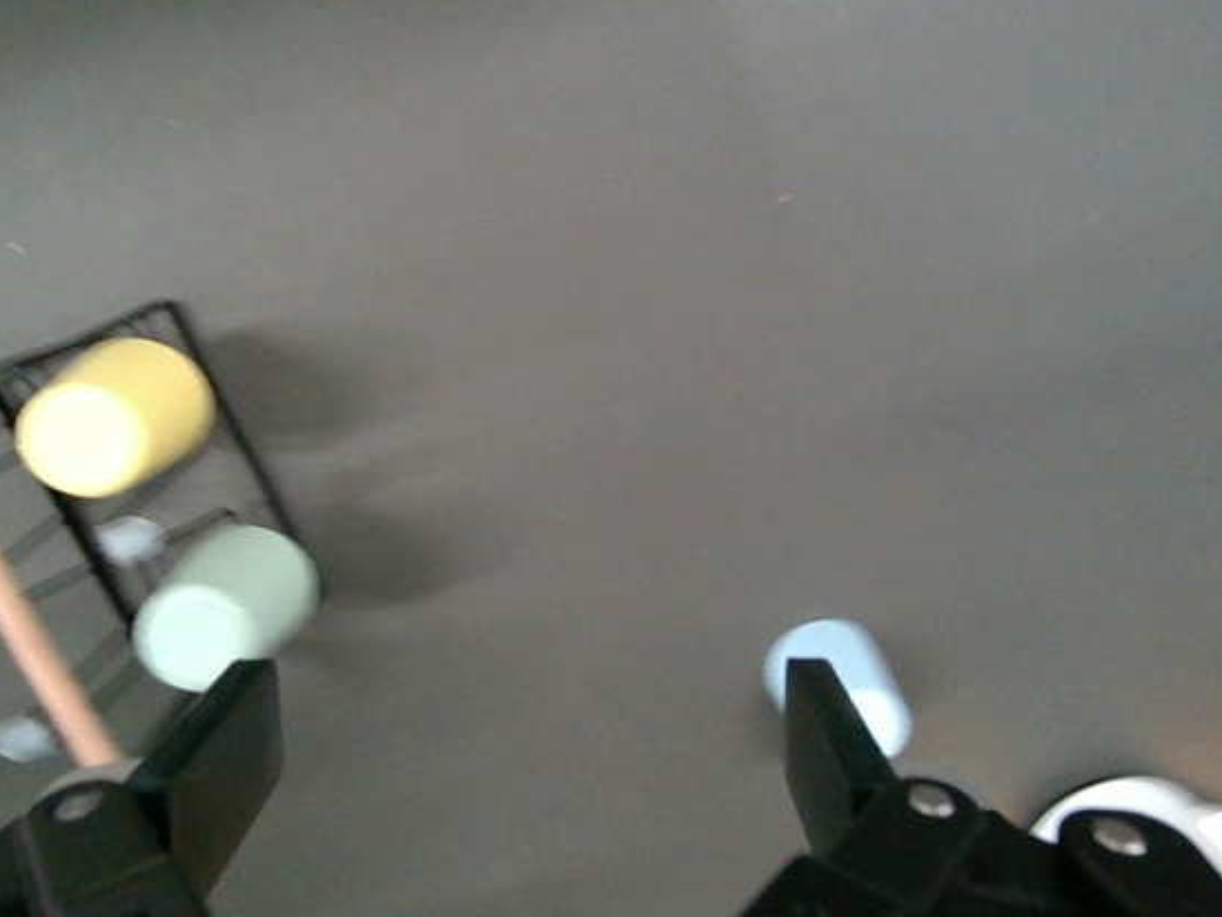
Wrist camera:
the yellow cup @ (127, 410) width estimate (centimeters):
7.5
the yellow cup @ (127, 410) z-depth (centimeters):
42.9
